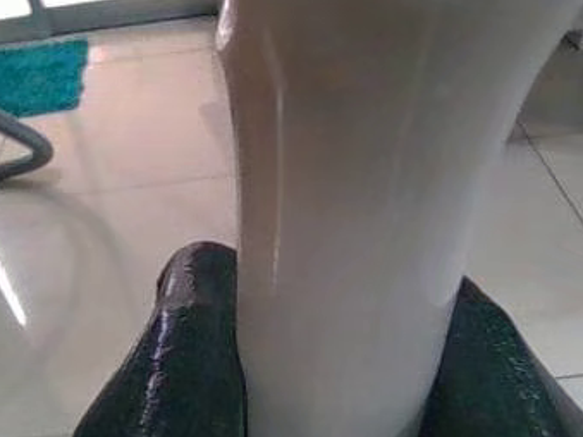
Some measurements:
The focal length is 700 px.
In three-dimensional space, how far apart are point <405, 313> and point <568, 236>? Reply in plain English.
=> 1.114 m or so.
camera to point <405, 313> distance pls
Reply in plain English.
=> Close to 0.060 m.
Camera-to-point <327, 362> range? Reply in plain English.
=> 0.062 m from the camera.
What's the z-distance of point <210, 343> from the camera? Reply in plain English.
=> Roughly 0.067 m.
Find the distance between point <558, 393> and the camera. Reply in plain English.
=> That's 0.086 m.
